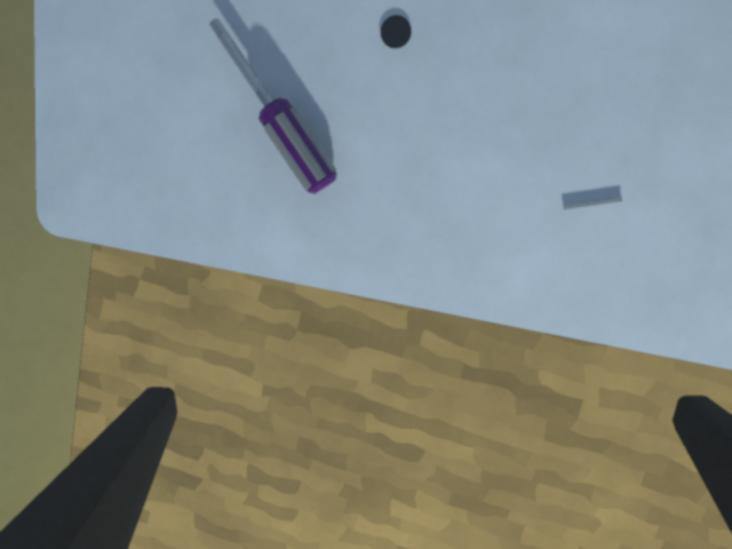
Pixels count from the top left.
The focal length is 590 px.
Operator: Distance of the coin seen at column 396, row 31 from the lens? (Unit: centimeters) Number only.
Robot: 35.8
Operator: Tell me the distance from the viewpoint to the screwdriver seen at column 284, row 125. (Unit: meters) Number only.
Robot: 0.363
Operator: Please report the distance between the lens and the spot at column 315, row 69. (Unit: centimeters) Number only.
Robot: 37.5
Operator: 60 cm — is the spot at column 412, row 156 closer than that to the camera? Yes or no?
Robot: Yes
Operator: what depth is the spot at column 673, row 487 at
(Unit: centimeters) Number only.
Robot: 39.8
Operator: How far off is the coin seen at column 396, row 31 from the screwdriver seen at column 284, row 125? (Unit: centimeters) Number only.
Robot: 8.9
